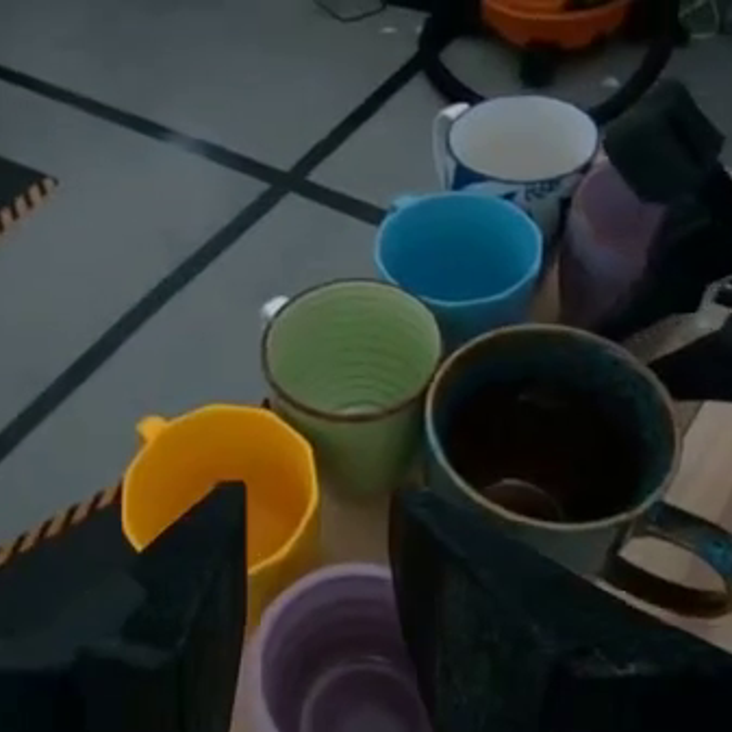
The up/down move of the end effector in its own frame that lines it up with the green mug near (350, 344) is 1.6 in down.
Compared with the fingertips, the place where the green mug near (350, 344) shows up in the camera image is higher.
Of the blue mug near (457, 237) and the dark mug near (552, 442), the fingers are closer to the dark mug.
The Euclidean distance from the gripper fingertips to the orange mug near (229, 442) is 9.1 in.
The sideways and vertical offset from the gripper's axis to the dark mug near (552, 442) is 4.9 in to the right and 3.0 in down.
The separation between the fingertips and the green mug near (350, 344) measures 10.2 in.
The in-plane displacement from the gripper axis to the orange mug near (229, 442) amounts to 1.1 in to the left and 3.1 in down.
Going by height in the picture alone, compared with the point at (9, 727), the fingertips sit higher.
